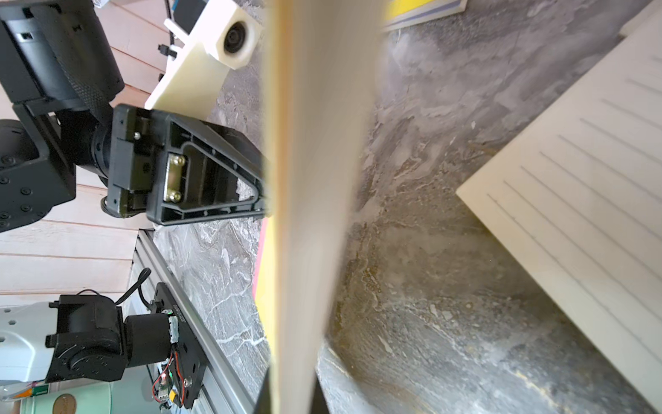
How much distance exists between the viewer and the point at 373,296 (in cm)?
19.7

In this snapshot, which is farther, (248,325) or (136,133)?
(248,325)

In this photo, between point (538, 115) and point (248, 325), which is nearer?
point (538, 115)

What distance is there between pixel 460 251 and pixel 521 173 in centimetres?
4.5

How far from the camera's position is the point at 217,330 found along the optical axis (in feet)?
1.06

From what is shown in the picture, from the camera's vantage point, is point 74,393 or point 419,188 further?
point 74,393

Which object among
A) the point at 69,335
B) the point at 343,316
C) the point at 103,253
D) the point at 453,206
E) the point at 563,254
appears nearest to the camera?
the point at 563,254

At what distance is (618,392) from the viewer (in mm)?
123

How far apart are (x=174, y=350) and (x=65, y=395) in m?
0.48

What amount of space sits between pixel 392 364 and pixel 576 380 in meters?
0.08

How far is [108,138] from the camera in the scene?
6.87 inches

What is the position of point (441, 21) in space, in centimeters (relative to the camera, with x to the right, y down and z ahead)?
(6.7, -10.7, 19.4)

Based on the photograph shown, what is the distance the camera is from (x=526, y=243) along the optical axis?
0.15 metres

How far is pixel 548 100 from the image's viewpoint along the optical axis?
0.498 feet

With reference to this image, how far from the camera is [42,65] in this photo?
0.15 metres

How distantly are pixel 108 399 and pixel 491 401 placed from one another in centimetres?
83.1

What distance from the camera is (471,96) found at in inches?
6.90

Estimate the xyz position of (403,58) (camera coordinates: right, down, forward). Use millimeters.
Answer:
(48, -95, 208)

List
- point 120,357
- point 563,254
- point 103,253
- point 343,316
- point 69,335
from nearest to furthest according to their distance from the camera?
point 563,254 → point 343,316 → point 69,335 → point 120,357 → point 103,253

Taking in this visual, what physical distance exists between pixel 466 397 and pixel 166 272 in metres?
0.46

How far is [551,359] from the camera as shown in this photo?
0.448 feet

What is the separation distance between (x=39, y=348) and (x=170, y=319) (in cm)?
14.5

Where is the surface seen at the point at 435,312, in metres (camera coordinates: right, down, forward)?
(0.057, 0.056, 0.170)
